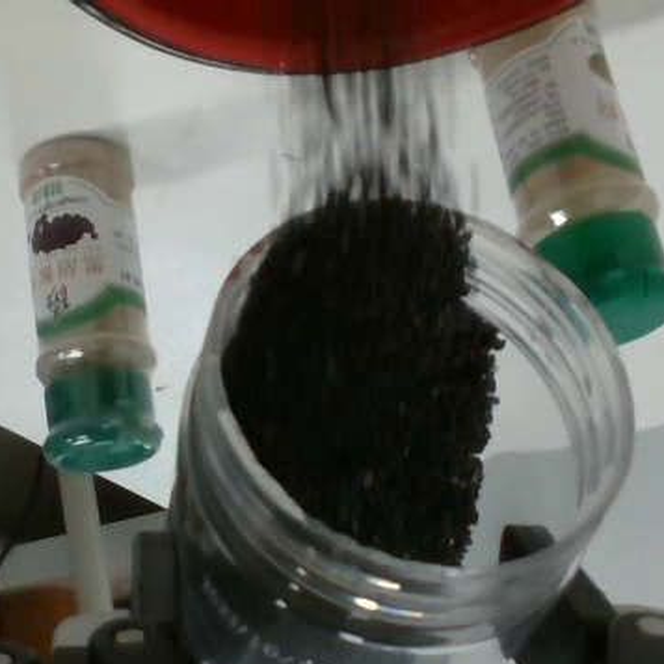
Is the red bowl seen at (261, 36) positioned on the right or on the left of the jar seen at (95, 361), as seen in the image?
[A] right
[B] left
A
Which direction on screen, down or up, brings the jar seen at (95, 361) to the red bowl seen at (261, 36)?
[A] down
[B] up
B
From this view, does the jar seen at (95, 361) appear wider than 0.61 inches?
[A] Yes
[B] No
A
